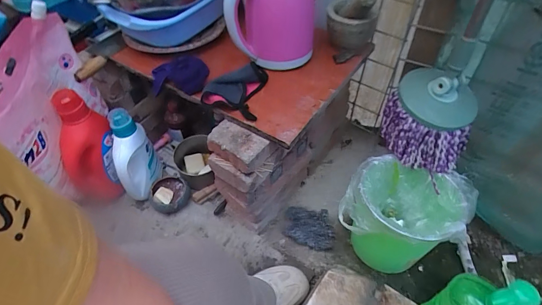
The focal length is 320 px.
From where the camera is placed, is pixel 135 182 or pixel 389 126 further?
pixel 135 182

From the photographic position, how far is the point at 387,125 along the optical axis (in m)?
0.73

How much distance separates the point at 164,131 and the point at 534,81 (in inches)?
35.30

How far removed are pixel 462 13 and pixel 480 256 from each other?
591 millimetres

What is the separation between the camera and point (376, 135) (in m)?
0.99

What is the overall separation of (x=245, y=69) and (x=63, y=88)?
15.62 inches

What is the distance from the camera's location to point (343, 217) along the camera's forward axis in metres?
0.74

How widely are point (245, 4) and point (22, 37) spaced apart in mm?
593

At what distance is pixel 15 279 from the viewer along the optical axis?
160 millimetres

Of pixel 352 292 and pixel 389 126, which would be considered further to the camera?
pixel 389 126

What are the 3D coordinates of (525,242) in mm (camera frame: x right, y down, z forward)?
(615, 218, 785)

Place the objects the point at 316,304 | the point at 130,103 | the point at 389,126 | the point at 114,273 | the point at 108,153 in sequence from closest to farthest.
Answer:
the point at 114,273 → the point at 316,304 → the point at 389,126 → the point at 108,153 → the point at 130,103

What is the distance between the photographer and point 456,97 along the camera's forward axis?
63.1 centimetres

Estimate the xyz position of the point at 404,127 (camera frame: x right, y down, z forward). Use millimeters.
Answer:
(275, -52, 669)

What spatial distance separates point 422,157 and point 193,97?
50.3 cm

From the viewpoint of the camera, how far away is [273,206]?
819 millimetres

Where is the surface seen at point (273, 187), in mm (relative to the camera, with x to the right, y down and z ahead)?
(7, 83, 767)

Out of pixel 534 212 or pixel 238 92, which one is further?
pixel 534 212

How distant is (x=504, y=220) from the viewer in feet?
2.66

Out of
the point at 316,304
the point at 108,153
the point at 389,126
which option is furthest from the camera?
the point at 108,153

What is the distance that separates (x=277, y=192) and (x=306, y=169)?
134 millimetres

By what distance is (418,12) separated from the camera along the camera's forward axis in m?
0.66

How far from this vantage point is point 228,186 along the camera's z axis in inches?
28.22
